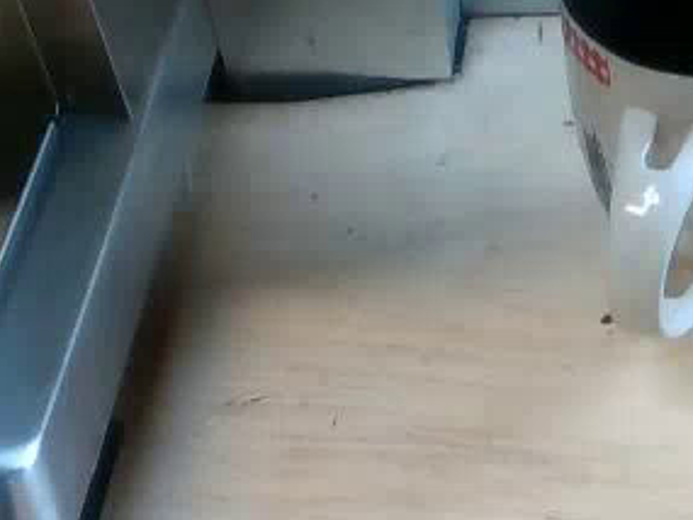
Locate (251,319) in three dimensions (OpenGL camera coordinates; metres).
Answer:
(-0.028, -0.018, -0.438)

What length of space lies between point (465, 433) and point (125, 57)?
14.0 cm

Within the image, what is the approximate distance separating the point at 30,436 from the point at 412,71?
0.635 ft

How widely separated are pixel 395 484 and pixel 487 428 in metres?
0.029

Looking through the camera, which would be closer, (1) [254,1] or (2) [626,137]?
(2) [626,137]

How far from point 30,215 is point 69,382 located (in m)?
0.054

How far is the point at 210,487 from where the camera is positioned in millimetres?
400

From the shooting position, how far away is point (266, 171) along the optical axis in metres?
0.480

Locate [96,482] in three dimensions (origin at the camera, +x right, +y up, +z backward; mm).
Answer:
(-67, -60, -404)

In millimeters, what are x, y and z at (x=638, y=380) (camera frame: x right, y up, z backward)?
(80, -33, -401)

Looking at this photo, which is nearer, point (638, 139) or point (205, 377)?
point (638, 139)

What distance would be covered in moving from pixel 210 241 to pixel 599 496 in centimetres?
15.2

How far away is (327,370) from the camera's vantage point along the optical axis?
16.55 inches

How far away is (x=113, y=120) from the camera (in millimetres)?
424

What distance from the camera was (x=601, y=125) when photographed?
36.3cm

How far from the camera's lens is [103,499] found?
1.324ft

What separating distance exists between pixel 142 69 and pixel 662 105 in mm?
160

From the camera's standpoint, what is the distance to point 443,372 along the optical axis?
413 millimetres

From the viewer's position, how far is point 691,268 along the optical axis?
14.99 inches

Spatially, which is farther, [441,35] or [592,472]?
[441,35]

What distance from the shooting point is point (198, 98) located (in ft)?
1.537
